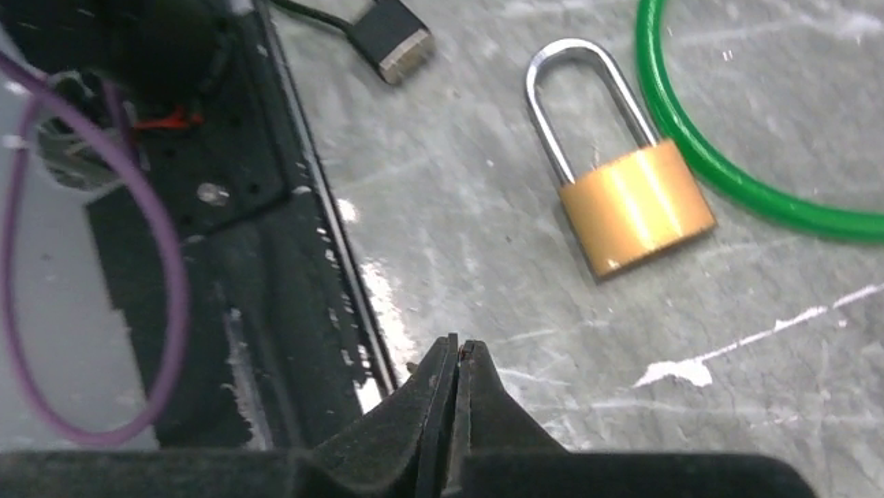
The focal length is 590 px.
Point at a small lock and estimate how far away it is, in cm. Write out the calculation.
Pixel: (636, 204)
Endpoints: (556, 170), (652, 126)
Size in the image = sqrt((652 - 556)**2 + (170 - 126)**2) = 106 px
True size ~ 4.8 cm
Depth = focal length * true size / size in the image = 590 * 4.8 / 106 = 26.7 cm
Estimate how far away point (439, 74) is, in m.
0.306
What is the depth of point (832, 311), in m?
0.254
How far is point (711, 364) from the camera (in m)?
0.259
